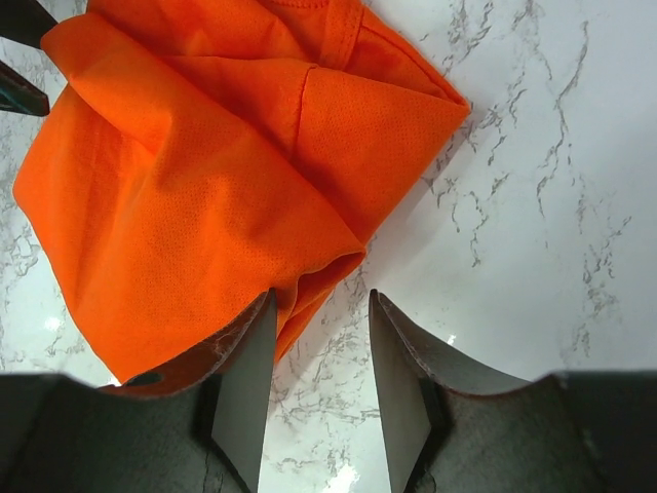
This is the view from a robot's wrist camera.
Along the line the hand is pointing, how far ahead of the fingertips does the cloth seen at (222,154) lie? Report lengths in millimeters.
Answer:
Roughly 53 millimeters.
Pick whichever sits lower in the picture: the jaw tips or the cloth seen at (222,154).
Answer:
In the picture, the jaw tips appear lower than the cloth seen at (222,154).
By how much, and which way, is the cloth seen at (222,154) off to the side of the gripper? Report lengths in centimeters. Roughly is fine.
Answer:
Roughly 4 centimeters left.
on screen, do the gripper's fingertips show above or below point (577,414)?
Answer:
In the picture, the gripper's fingertips are above point (577,414).
